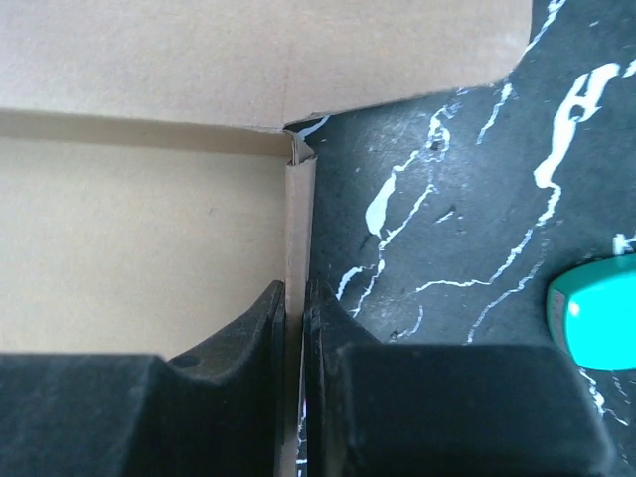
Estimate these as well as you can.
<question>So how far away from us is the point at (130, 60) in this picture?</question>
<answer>Roughly 152mm from the viewpoint.</answer>
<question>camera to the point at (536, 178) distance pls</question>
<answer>The camera is 163mm from the point at (536, 178).</answer>
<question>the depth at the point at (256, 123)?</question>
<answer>Close to 155mm.</answer>
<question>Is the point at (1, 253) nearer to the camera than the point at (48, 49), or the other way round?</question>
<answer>The point at (48, 49) is closer to the camera.</answer>
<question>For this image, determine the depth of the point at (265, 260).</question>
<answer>171mm, roughly.</answer>
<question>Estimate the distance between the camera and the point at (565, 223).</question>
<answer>Maybe 167mm.</answer>
